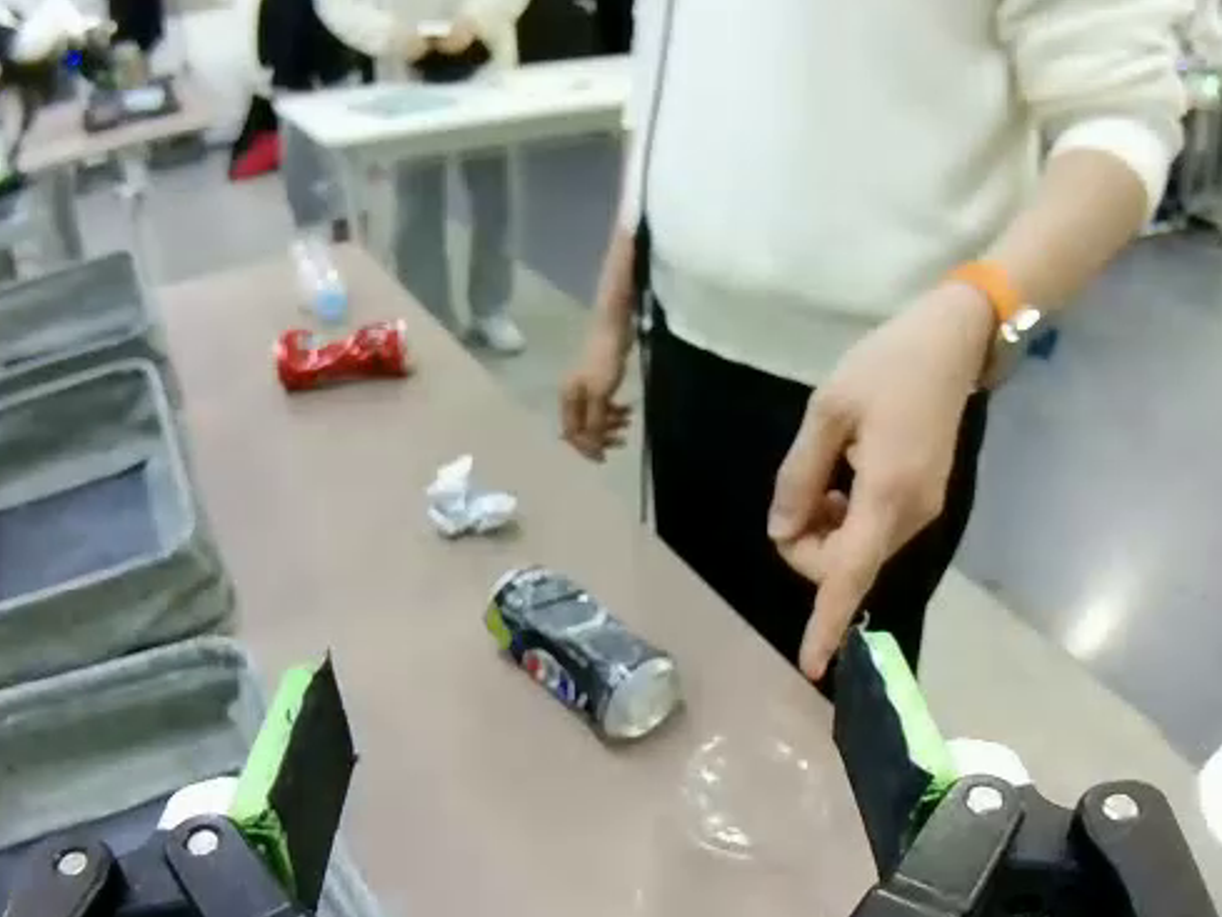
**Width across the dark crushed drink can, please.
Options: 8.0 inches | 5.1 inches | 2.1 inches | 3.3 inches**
2.1 inches

